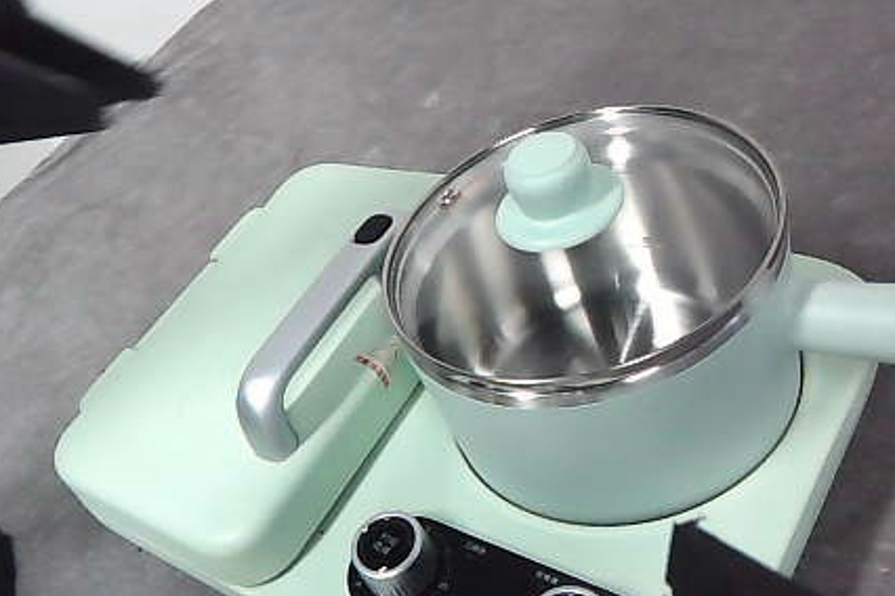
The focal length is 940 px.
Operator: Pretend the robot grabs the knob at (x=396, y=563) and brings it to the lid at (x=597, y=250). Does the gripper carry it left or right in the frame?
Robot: right
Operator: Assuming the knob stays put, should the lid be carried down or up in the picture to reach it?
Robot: down
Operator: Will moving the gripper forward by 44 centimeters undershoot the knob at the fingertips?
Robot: No
